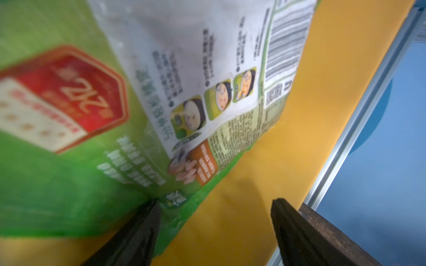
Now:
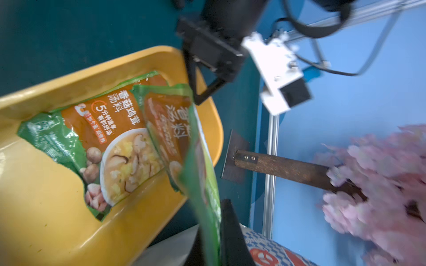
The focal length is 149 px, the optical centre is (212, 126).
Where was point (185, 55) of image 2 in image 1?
out of view
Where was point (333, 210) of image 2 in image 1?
out of view
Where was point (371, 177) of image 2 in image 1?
out of view
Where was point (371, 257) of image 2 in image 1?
out of view
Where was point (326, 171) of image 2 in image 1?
out of view
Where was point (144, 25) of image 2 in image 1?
out of view
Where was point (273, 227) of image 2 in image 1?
out of view
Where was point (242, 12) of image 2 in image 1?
out of view
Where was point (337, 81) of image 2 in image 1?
out of view
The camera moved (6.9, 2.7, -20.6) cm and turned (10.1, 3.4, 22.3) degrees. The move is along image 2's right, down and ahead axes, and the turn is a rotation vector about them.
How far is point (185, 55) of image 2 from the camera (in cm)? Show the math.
Same point in image 1: out of view, so can't triangulate
Depth by eye ≈ 17.1 cm
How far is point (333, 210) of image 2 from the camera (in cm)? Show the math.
Same point in image 1: out of view, so can't triangulate
Depth by eye ≈ 29.0 cm
